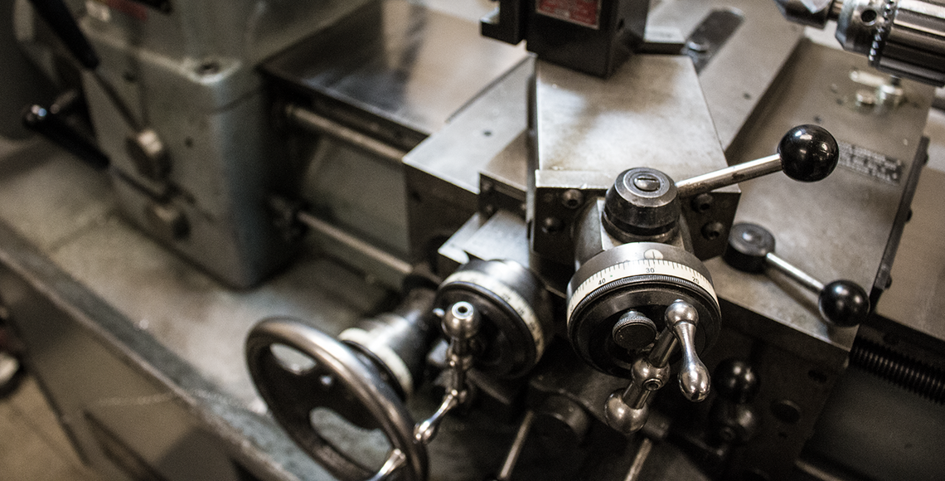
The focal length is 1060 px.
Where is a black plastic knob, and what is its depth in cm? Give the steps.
Location: (808, 153)
Edge pixels: (777, 151), (839, 154)
Span in pixels = √((839 − 777)² + (154 − 151)²) = 62 px
True span ≈ 3.2 cm
Distance = focal length × true span ÷ span in pixels = 1060 × 3.2 ÷ 62 = 54.7 cm
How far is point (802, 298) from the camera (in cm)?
63.3
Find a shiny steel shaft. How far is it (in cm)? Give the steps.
Location: (729, 176)
Edge pixels: (677, 190), (780, 161)
Span in pixels = √((780 − 677)² + (190 − 161)²) = 107 px
True span ≈ 5.7 cm
Distance = focal length × true span ÷ span in pixels = 1060 × 5.7 ÷ 107 = 56.5 cm
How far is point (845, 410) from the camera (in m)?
0.72
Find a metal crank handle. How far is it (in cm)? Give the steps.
Location: (791, 159)
Edge pixels: (677, 191), (836, 146)
Span in pixels = √((836 − 677)² + (191 − 146)²) = 165 px
True span ≈ 8.6 cm
Distance = focal length × true span ÷ span in pixels = 1060 × 8.6 ÷ 165 = 55.2 cm
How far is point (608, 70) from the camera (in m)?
0.71
